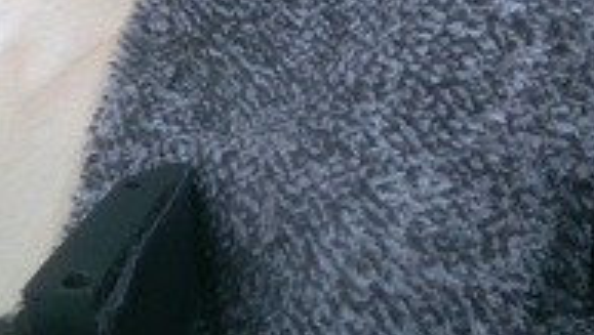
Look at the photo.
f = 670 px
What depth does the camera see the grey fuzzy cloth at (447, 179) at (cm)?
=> I'd say 9.1 centimeters.
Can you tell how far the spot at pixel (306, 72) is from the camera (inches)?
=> It's 4.0 inches away.
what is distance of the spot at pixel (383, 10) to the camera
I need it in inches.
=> Depth: 4.0 inches.
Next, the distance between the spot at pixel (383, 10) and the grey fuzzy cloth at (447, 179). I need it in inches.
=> That's roughly 1.1 inches.
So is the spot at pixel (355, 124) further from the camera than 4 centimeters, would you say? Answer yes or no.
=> Yes
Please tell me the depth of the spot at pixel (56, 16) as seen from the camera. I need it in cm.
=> Around 15.0 centimeters.
